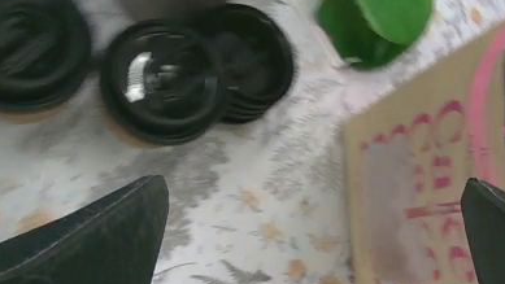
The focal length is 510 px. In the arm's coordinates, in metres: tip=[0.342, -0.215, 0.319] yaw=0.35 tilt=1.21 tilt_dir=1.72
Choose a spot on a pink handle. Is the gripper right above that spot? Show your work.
Pink handle: at (478, 136)
Going straight down, the gripper lands at: (141, 245)
Error right in the picture ≈ 0.141 m
Error up in the picture ≈ 0.055 m
Picture right, in the arm's axes = (cos(yaw), sin(yaw)) = (cos(0.35), sin(0.35)) = (0.939, 0.343)
Picture up, in the arm's axes = (-sin(yaw), cos(yaw)) = (-0.343, 0.939)
Move = error right × picture right + error up × picture up = 0.141 × (0.939, 0.343) + 0.055 × (-0.343, 0.939) = (0.114, 0.100) m
Target = tip + move = (0.342, -0.215) + (0.114, 0.100) = (0.456, -0.115) m
Length of the move = √(0.114² + 0.100²) = 0.152 m
Lined up (within 0.02 m)? 0.152 ≥ 0.02, so no
